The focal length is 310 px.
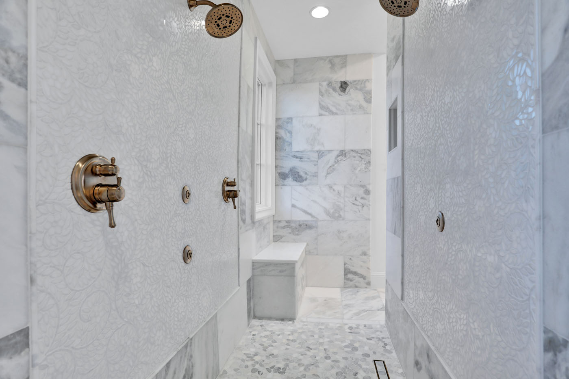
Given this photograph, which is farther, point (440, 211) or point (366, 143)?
point (366, 143)

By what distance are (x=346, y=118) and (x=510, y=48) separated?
2523 millimetres

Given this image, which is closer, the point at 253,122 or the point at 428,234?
the point at 428,234

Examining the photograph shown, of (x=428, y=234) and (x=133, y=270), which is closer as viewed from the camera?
(x=133, y=270)

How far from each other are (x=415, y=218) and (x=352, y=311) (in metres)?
1.36

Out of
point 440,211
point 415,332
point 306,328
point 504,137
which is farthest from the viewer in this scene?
point 306,328

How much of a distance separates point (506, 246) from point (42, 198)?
3.13 ft

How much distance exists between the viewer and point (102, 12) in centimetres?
75

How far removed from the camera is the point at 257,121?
284 centimetres

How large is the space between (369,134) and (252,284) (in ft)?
6.08

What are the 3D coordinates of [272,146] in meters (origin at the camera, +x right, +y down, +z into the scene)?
(-0.12, -0.44, 3.16)

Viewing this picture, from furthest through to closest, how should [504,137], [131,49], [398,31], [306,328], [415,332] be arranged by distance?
1. [306,328]
2. [398,31]
3. [415,332]
4. [131,49]
5. [504,137]

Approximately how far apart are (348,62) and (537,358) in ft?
9.98

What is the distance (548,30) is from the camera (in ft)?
1.76

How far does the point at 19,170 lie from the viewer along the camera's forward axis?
0.55 metres

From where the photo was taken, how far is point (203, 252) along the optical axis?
1346 mm

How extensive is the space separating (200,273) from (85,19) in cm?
97

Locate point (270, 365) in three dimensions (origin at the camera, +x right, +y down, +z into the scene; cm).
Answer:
(-8, 94, 164)

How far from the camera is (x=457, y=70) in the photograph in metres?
0.92

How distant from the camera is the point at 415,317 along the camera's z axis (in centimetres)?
137

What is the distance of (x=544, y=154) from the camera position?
1.81 feet

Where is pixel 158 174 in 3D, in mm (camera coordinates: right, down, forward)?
(-410, -48, 1008)

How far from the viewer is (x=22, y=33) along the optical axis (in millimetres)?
558
